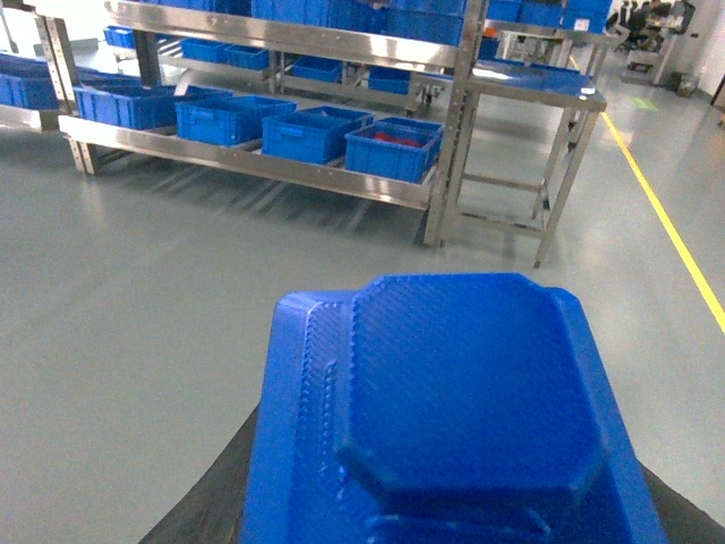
### Work out whether point (218, 507) or the blue bin @ (393, 149) is the more distant one.
A. point (218, 507) B. the blue bin @ (393, 149)
B

### As seen in the photo, which lies farther from the camera: point (387, 389) or the bottom shelf @ (250, 159)?
A. the bottom shelf @ (250, 159) B. point (387, 389)
A

### Along the viewing direction, how far away is point (522, 364)?
A. 3cm B. 14cm C. 6cm
C

### Would you say point (571, 342) is behind point (423, 143), depth-wise, from the camera's view?
A. Yes B. No
B

### ok so point (423, 329) and point (78, 130), which one is further away from the camera in this shot
A. point (423, 329) B. point (78, 130)
B

